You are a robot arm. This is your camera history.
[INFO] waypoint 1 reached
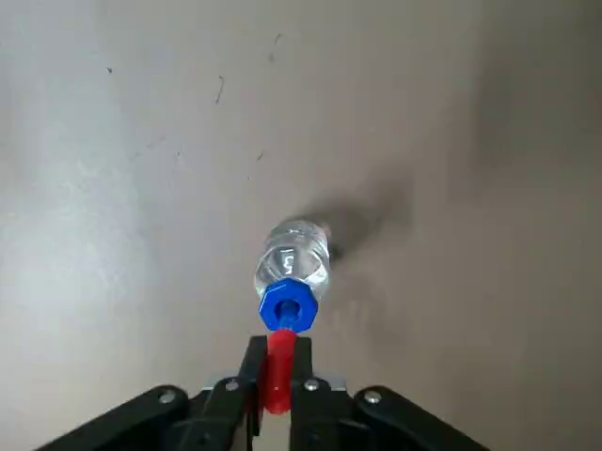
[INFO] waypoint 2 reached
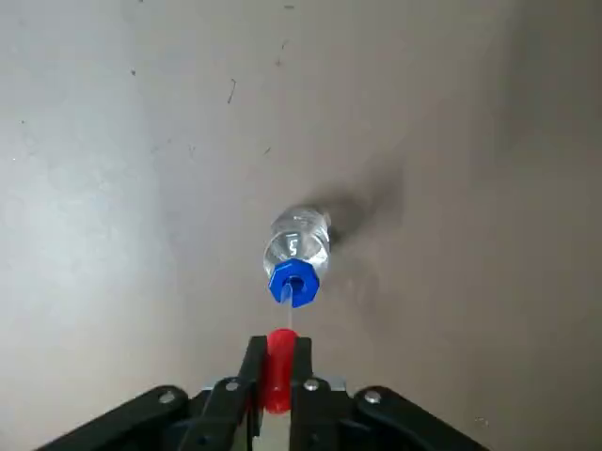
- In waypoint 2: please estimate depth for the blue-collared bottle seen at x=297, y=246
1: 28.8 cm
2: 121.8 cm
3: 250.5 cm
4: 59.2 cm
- 1
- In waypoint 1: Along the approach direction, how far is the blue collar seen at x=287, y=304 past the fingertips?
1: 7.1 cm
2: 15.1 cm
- 1
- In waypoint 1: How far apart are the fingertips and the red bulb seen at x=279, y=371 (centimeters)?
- 2.3 cm
